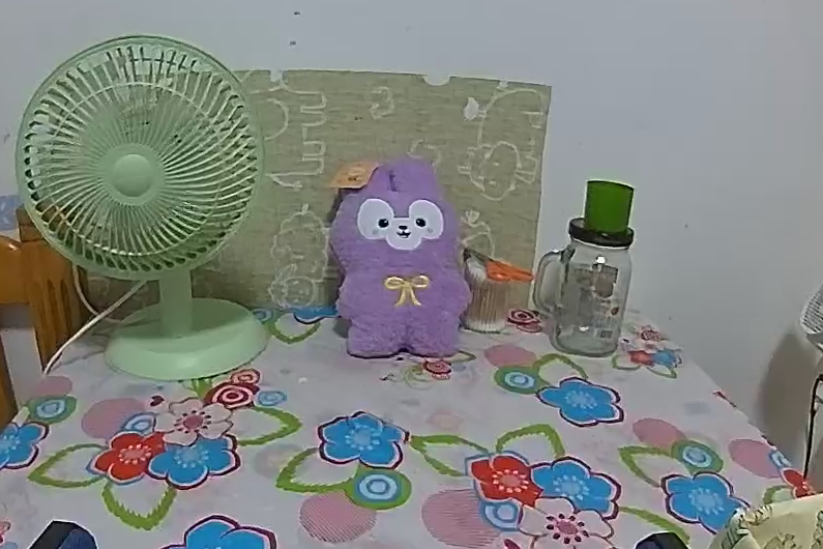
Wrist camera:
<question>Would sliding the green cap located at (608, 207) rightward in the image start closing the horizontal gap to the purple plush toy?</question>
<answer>No.</answer>
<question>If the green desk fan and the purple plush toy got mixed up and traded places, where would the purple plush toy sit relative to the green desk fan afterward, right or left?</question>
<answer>Left.</answer>
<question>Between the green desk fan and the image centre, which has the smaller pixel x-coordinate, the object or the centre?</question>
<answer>The object.</answer>
